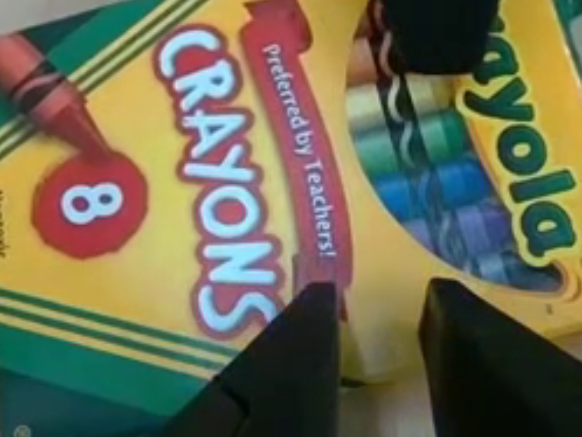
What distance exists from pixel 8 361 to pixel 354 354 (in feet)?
0.159

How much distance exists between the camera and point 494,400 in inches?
3.09

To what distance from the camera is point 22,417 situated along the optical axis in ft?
0.347

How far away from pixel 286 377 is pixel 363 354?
0.026 metres

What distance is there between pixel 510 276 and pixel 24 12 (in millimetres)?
111

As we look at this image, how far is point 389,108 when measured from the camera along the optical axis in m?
0.113

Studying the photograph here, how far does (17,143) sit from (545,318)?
3.29 inches

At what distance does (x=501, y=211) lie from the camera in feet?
0.346

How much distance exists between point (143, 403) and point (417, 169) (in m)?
0.049

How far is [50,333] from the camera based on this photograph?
10.9 centimetres

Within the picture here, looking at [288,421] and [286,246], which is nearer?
[288,421]

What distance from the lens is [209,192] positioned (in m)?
0.112

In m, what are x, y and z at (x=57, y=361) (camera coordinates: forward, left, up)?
(0.107, 0.032, -0.020)

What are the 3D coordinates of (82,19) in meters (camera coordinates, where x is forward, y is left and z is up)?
(0.129, 0.035, 0.033)

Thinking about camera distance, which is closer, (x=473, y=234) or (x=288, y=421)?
(x=288, y=421)

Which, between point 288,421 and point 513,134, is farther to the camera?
point 513,134

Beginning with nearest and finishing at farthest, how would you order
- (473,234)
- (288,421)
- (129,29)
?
(288,421) < (473,234) < (129,29)

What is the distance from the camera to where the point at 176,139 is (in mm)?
117

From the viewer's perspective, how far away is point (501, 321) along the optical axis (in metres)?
0.091

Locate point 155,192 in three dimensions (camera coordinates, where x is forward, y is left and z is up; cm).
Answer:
(11.4, 2.0, 0.4)

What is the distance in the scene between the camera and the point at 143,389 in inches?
4.11

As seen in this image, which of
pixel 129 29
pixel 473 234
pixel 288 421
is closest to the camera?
pixel 288 421

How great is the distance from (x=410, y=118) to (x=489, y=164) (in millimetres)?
14
